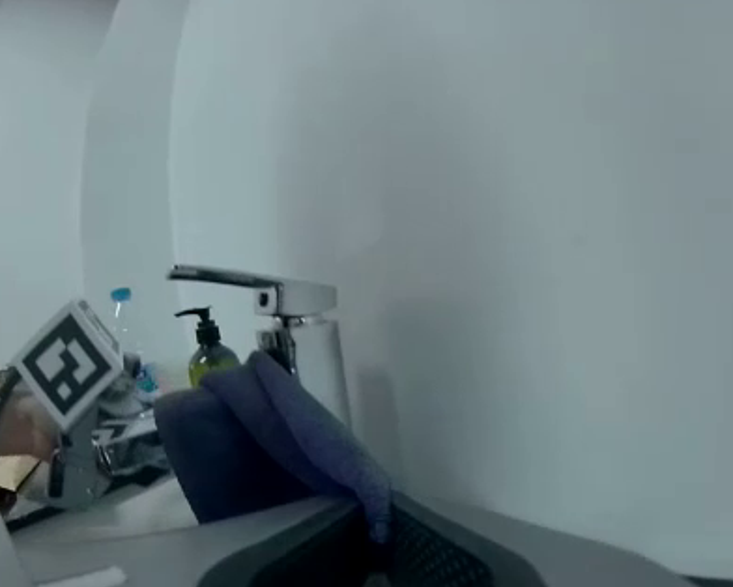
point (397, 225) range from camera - 204mm
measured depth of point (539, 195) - 139mm
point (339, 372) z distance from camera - 183mm
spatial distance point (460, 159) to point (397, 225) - 61mm
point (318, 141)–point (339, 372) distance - 212mm
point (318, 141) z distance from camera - 257mm
